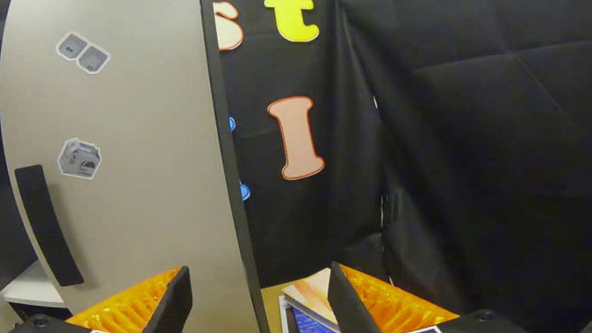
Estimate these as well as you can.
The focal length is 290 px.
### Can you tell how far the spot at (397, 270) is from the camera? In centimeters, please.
About 95cm.

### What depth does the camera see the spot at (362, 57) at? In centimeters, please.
I'd estimate 96cm.

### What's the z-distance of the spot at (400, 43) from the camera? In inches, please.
Close to 30in.

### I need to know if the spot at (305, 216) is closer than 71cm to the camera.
No

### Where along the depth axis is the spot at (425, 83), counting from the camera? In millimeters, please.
It's about 736mm away.

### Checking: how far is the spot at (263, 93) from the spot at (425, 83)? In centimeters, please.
About 51cm, straight-line.

